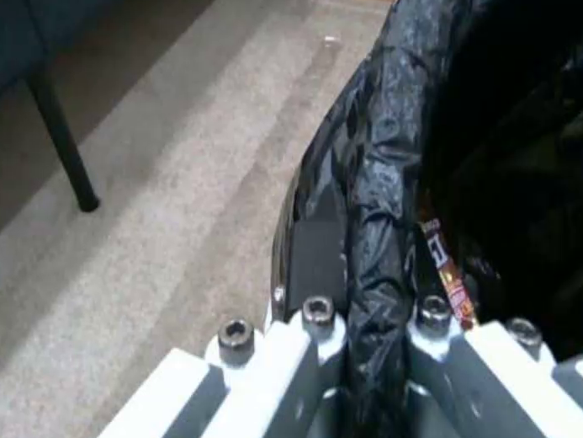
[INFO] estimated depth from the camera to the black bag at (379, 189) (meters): 0.099
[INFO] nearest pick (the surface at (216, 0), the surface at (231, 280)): surface at (231, 280)
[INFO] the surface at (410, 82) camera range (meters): 0.104
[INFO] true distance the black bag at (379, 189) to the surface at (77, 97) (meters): 0.832
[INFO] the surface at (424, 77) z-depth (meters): 0.104
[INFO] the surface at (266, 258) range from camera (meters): 0.555
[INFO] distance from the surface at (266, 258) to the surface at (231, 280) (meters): 0.051
